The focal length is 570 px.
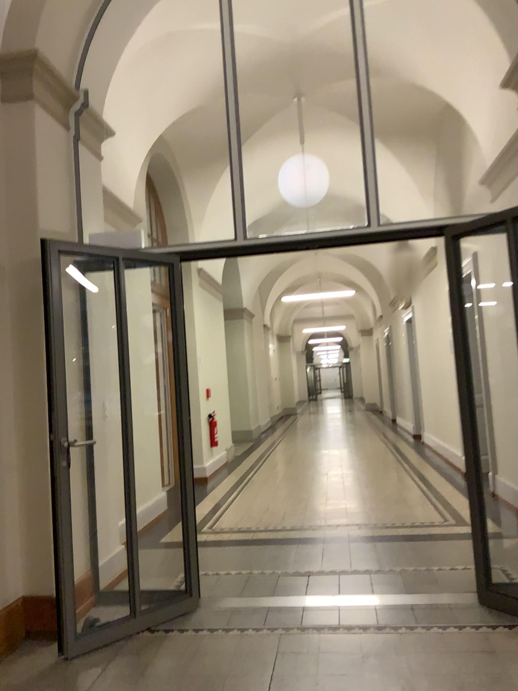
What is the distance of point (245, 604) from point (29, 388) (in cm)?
175

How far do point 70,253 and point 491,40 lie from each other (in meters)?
3.40

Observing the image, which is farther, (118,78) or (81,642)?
(118,78)

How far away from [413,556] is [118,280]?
8.88 ft

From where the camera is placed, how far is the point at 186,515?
329cm

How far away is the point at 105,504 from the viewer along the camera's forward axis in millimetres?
3947

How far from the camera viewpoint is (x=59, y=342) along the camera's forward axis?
298 cm

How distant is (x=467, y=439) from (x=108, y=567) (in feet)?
8.03

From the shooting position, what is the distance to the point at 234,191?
142 inches

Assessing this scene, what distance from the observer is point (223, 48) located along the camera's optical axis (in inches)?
145

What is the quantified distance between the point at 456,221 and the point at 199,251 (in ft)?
4.91

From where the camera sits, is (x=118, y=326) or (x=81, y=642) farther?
(x=118, y=326)

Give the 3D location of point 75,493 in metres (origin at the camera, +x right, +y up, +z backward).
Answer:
(-1.07, -0.92, -3.37)

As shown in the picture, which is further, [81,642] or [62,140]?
[62,140]

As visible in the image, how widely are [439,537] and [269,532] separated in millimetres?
1340

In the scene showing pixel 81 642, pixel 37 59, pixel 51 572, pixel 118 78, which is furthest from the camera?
pixel 118 78

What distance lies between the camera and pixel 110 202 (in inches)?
152

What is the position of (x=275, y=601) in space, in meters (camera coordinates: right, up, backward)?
(0.10, -1.53, -3.33)

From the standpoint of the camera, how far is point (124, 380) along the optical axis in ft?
12.7

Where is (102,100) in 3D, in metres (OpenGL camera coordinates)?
(-1.14, 1.74, -4.20)

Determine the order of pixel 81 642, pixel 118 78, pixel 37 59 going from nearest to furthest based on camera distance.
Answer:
pixel 81 642
pixel 37 59
pixel 118 78

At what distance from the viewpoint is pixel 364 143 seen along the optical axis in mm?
3531

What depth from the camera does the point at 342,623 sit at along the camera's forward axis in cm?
298
